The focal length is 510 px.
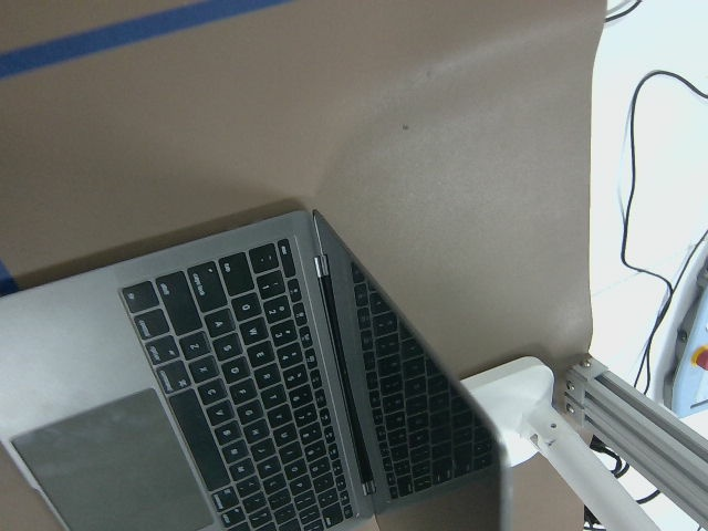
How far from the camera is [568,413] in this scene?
524 mm

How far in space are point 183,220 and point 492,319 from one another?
0.857 feet

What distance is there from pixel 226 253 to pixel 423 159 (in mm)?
142

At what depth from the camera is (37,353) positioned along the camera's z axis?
291 mm

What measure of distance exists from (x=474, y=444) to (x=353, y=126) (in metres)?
0.21

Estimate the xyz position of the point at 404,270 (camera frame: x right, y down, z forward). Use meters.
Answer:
(0.037, 0.002, 0.373)

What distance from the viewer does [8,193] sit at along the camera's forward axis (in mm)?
258

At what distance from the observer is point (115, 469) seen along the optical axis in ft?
1.11

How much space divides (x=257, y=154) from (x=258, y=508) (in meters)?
0.28

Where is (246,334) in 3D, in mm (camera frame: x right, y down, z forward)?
(-71, 44, 337)

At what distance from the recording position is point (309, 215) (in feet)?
1.06

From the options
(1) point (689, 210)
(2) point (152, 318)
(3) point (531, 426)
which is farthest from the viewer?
(1) point (689, 210)

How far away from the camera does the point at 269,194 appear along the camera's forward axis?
0.31m

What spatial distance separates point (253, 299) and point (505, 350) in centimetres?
23.7

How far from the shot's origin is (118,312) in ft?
0.98

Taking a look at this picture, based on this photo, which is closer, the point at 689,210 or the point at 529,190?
the point at 529,190

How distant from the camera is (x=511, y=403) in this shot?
0.46 metres

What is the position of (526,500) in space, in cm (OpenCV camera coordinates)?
(19.0, 25.7, 56.5)

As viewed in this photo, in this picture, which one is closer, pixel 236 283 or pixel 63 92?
pixel 63 92

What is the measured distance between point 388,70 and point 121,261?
0.629 ft

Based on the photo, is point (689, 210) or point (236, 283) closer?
point (236, 283)

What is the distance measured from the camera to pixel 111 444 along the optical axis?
331 mm

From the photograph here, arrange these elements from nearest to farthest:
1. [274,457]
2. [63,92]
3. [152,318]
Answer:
1. [63,92]
2. [152,318]
3. [274,457]
